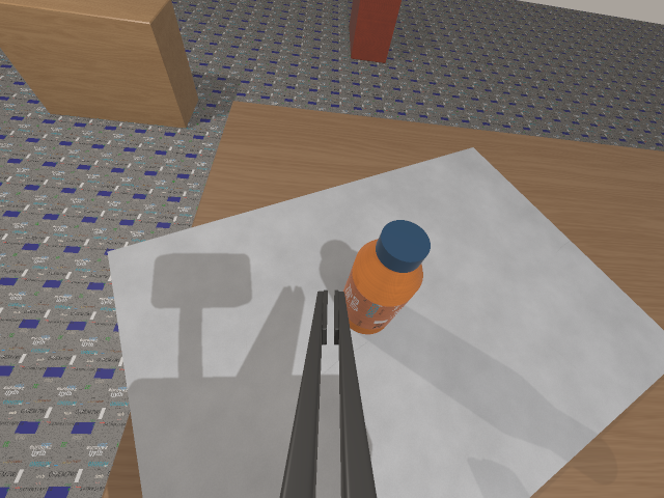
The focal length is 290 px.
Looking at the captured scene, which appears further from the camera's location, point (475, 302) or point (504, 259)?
point (504, 259)

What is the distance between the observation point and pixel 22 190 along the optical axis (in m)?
1.294

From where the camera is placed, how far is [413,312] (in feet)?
0.876

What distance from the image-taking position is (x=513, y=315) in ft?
0.911

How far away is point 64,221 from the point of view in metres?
1.237

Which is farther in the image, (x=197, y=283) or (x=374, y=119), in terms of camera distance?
(x=374, y=119)

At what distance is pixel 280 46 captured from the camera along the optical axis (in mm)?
2278

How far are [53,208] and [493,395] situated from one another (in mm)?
1719

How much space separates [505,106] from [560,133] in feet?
1.403

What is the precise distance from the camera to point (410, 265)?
0.166m

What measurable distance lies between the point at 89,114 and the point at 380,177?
193.6 centimetres

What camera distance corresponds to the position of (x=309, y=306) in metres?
0.258

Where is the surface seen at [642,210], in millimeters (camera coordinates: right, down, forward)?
(417, -52, 389)

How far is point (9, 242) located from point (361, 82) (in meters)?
2.155

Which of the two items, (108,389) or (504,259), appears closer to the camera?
(504,259)

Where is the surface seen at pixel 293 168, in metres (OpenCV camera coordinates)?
(-0.047, -0.097, 0.351)

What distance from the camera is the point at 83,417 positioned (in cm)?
88.9
